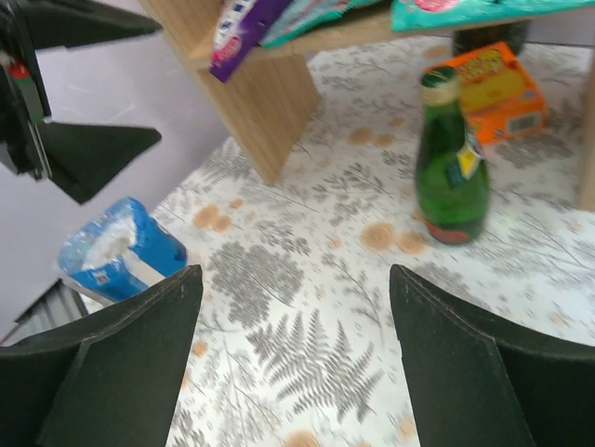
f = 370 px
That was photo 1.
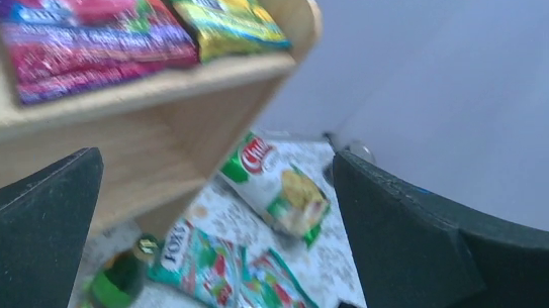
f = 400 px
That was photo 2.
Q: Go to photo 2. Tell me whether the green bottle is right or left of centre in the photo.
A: Left
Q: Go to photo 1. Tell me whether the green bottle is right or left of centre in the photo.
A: Right
